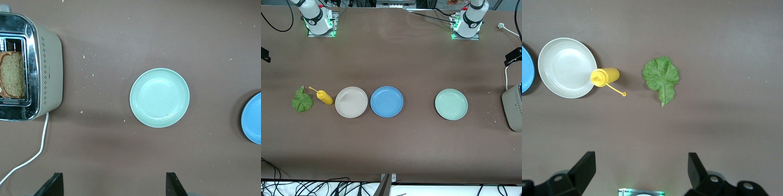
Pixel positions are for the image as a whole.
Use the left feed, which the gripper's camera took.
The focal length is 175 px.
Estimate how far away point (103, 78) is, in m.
0.581
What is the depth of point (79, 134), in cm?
61.9
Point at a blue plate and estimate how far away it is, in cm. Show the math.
Location: (256, 118)
Edges: (254, 95), (254, 142)
Span in the image = 142 - 95 = 47 px
Real span: about 16.7 cm
Distance from the camera = focal length * real span / span in the image = 175 * 16.7 / 47 = 62.2 cm
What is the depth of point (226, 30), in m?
0.554
